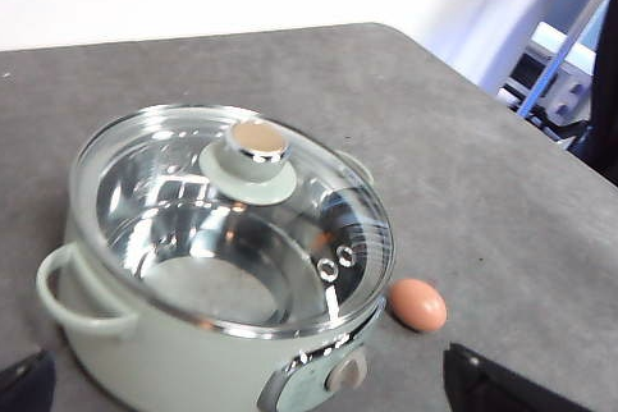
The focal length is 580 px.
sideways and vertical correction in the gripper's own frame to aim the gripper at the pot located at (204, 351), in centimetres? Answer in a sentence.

Shift 2.7 centimetres to the left and 10.7 centimetres down.

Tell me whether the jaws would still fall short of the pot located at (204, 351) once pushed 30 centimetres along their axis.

No.

